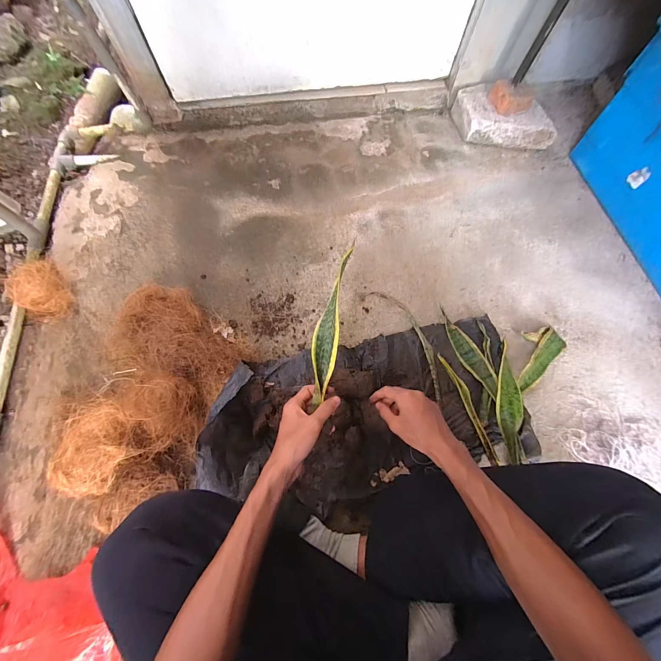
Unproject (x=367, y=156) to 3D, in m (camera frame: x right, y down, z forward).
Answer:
(0.109, -0.509, 0.846)

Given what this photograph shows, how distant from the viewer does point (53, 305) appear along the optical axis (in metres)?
0.62

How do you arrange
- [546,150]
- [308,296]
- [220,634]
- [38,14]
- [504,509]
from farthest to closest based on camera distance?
1. [38,14]
2. [546,150]
3. [308,296]
4. [504,509]
5. [220,634]

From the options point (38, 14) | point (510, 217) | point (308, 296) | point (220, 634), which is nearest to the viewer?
point (220, 634)

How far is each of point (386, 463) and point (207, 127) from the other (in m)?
1.03

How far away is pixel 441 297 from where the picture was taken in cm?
68.7

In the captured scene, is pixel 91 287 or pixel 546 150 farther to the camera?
pixel 546 150

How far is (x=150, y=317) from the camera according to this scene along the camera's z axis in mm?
611

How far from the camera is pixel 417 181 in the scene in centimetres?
82.0

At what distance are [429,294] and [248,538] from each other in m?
0.59

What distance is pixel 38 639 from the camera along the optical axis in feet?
1.38

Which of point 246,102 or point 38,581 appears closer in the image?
point 38,581

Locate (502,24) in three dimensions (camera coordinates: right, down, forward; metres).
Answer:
(0.455, -0.808, 0.763)

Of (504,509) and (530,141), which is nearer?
(504,509)

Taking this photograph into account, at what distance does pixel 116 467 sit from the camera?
19.09 inches

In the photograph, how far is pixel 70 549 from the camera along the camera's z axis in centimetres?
50.6

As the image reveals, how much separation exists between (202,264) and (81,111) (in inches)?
29.78

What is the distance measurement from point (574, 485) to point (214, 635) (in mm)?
448

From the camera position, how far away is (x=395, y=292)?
687 millimetres

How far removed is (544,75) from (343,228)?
81.5cm

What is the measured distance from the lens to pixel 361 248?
73.0 centimetres

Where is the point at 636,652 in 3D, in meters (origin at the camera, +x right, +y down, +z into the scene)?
(0.262, 0.276, 0.247)

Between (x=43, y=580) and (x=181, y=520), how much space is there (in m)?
0.41
